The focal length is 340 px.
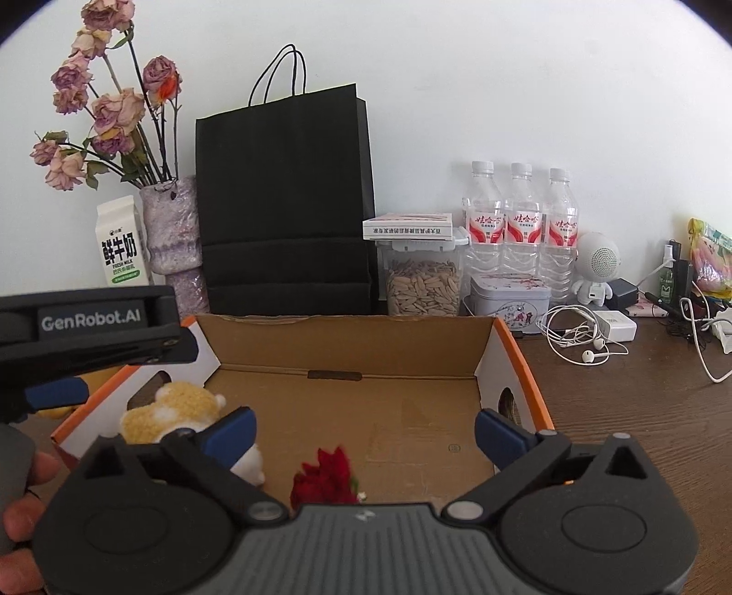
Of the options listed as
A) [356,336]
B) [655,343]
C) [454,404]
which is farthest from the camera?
[655,343]

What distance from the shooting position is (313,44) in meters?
0.399

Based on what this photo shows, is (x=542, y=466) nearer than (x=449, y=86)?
Yes

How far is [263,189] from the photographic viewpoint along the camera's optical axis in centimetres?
41.4

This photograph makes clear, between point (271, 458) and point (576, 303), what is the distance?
50.0 cm

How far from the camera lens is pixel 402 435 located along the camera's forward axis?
0.273 m

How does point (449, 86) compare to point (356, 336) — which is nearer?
point (356, 336)

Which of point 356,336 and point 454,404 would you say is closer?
point 454,404

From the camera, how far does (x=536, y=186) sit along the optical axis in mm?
437

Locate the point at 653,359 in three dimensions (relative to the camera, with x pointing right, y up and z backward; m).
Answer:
(0.380, -0.038, -0.330)

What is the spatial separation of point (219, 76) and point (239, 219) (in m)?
0.300

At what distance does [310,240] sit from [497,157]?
1.018 ft

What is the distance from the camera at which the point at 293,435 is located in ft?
0.916

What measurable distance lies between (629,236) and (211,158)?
693 millimetres

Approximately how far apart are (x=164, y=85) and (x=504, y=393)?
47.1cm

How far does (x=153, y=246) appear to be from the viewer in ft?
1.462

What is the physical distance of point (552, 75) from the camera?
0.368 meters

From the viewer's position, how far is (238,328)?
1.146 ft

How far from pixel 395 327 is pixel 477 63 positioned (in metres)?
0.437

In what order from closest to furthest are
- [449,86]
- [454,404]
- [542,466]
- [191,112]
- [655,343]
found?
1. [542,466]
2. [454,404]
3. [655,343]
4. [449,86]
5. [191,112]

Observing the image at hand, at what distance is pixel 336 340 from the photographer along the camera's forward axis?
1.100 ft

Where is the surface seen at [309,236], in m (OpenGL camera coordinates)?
(-0.074, 0.122, -0.430)

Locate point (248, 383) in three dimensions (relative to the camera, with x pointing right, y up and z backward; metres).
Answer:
(-0.127, -0.057, -0.348)
